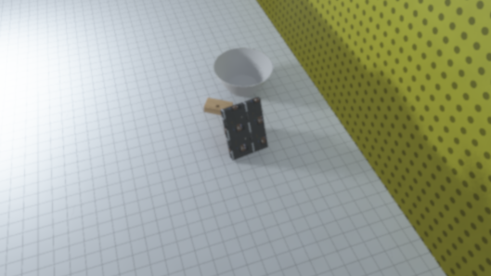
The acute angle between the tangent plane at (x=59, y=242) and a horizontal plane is 0 degrees.
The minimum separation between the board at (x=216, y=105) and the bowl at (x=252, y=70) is 2.8 cm.
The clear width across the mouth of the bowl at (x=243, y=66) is 15.1 cm.
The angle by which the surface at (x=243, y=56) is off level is 64 degrees.
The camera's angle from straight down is 39 degrees.
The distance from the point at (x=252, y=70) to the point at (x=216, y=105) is 16.5 cm.
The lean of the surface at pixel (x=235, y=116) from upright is 24 degrees.
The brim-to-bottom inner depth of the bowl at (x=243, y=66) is 6.7 cm.
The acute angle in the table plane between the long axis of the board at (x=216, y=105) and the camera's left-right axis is 14 degrees.
